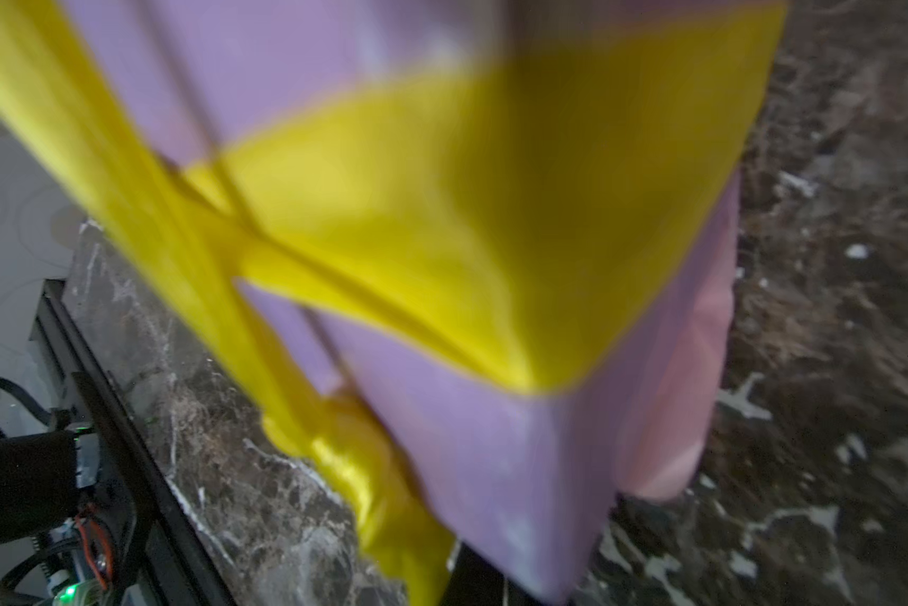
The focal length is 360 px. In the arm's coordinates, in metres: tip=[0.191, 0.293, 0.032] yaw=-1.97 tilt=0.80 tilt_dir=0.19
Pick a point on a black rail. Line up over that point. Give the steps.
Black rail: pixel (131, 465)
Spot straight below the gripper: (540, 467)
Error right in the picture ≈ -0.303 m
Error up in the picture ≈ -0.040 m
Picture right, in the arm's axes = (cos(yaw), sin(yaw)) = (cos(-1.97), sin(-1.97)) = (-0.389, -0.921)
Picture up, in the arm's axes = (-sin(yaw), cos(yaw)) = (0.921, -0.389)
Move = error right × picture right + error up × picture up = -0.303 × (-0.389, -0.921) + (-0.040) × (0.921, -0.389) = (0.081, 0.295) m
New position = tip + move = (0.191, 0.293) + (0.081, 0.295) = (0.272, 0.588) m
Distance to move = √(0.081² + 0.295²) = 0.306 m
Lined up to begin with (within 0.02 m)? 0.306 ≥ 0.02, so no
